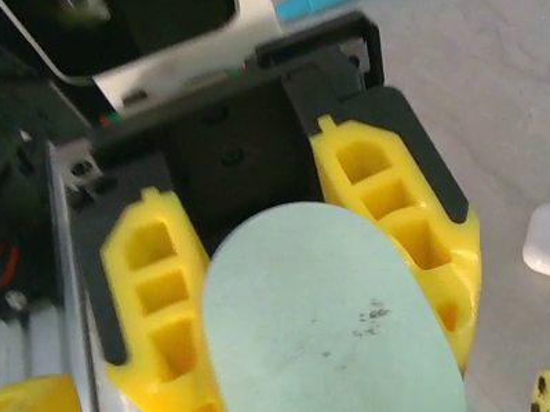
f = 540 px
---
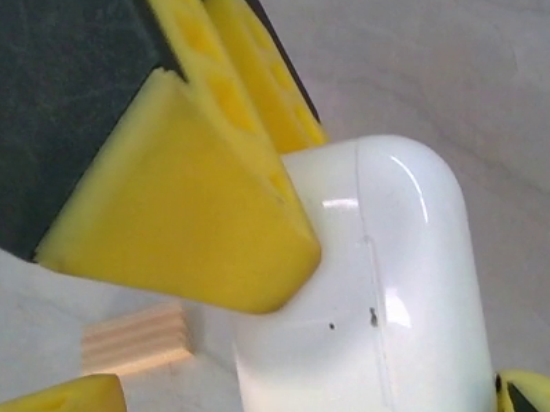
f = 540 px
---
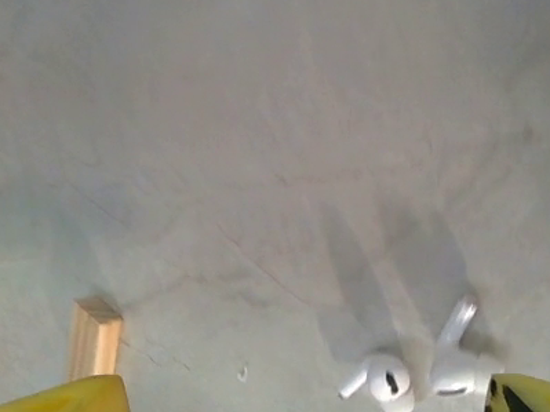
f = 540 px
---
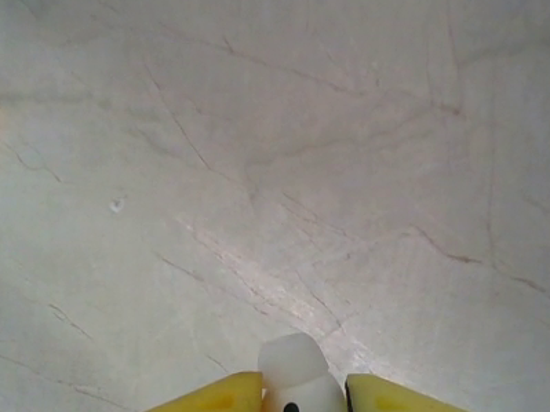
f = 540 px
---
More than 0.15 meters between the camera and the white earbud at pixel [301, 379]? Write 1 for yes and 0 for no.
0
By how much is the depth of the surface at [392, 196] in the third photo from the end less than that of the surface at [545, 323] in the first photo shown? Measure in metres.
0.292 meters
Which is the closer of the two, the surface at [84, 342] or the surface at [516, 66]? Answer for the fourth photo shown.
the surface at [516, 66]
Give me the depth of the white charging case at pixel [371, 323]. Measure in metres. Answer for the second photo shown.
0.084 meters
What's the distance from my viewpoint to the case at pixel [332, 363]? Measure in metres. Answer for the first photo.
0.090 meters
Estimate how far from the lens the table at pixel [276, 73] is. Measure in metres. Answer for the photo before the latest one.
0.221 meters
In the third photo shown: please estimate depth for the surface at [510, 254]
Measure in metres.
0.167 meters
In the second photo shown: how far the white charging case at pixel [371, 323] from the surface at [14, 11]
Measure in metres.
0.068 meters
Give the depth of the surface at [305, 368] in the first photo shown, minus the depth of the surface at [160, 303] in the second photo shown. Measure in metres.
-0.227 meters
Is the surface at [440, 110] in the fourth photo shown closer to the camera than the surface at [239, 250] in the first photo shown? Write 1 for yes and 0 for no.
0
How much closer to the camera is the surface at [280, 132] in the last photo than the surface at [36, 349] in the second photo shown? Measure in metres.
0.102 meters
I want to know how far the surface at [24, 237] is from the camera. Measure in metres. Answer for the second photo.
0.076 meters
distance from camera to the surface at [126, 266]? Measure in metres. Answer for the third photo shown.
0.300 meters
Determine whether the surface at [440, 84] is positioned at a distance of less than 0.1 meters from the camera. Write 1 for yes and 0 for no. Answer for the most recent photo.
0
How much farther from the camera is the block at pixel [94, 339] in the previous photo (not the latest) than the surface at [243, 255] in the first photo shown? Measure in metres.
0.201 meters
